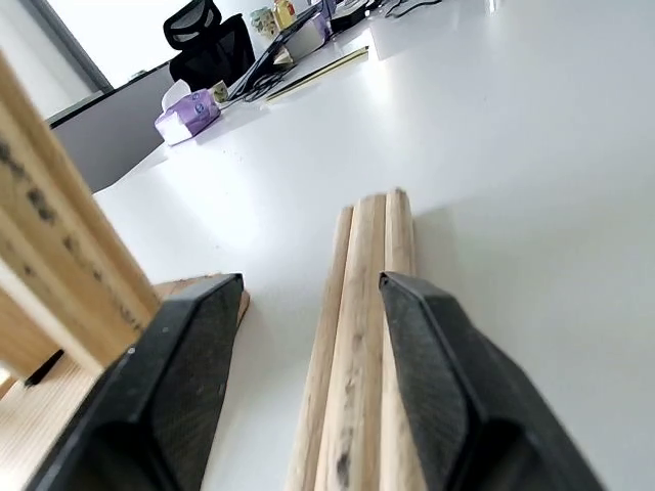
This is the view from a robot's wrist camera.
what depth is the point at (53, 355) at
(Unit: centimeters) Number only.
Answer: 18.1
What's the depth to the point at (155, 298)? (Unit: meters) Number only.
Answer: 0.138
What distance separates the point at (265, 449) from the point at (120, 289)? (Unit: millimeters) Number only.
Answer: 82
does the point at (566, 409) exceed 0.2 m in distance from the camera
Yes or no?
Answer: No
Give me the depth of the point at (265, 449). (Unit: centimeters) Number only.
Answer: 11.0
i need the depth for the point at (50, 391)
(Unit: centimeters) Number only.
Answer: 15.8
